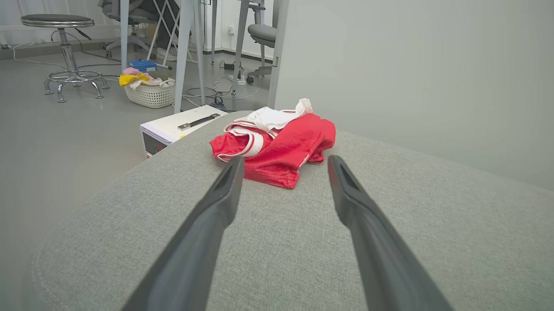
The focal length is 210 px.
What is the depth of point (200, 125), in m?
0.853
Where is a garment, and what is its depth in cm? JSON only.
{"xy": [275, 154], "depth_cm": 31.1}
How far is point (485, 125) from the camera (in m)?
0.594
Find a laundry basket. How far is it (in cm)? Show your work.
Position in the image: (150, 96)
Endpoints: (149, 85), (150, 107)
Size in pixels = √((150 - 149)² + (107 - 85)²) = 22 px
Actual size ≈ 13.2 cm
Distance from the camera = focal length × actual size / size in pixels = 210 × 13.2 / 22 = 126.0 cm
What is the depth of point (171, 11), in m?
2.032
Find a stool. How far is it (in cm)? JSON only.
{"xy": [74, 76], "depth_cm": 131.0}
